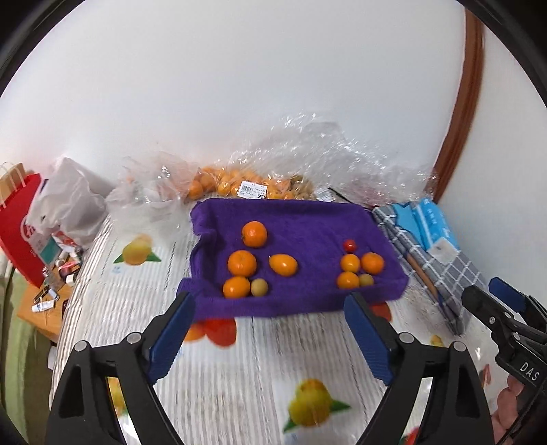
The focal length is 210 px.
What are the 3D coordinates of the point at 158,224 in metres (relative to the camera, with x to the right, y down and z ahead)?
(-0.213, -0.025, 0.359)

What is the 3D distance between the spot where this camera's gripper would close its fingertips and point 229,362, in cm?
15.2

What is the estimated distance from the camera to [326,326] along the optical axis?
26.8 centimetres

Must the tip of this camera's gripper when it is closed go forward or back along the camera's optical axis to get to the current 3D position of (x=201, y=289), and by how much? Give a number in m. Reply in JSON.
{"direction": "forward", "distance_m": 0.109}

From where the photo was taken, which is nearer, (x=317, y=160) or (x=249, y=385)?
(x=249, y=385)

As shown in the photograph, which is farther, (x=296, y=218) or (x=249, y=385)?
(x=296, y=218)

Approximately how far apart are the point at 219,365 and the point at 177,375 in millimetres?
54

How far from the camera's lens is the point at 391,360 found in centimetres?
6.2

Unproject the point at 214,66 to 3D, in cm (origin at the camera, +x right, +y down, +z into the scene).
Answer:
(-11.9, -36.6, 32.9)

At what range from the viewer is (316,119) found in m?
0.442

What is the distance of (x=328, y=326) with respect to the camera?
26.9 cm

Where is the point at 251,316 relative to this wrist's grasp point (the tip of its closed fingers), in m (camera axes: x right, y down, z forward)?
(-0.024, 0.068, 0.130)

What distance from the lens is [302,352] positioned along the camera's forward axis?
0.783 feet

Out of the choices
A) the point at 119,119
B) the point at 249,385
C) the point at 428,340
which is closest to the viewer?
the point at 249,385

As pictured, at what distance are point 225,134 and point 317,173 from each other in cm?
23.5

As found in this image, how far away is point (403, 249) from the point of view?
363 mm

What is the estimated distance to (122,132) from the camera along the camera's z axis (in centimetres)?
38.1

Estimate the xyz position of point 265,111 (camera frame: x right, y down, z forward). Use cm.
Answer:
(-1.0, -28.7, 41.9)

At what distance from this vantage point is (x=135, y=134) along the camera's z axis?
1.289ft

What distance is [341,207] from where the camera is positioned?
1.406 feet

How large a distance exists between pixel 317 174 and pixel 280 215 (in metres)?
0.152

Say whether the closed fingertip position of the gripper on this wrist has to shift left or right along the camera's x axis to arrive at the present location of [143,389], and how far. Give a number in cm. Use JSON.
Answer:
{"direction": "left", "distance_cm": 4.0}

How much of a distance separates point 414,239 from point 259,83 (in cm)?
47.8

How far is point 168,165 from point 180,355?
10.96 inches

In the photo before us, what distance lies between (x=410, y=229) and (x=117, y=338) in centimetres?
58.0

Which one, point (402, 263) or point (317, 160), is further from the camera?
point (317, 160)

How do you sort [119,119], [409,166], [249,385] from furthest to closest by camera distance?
[409,166] > [119,119] > [249,385]
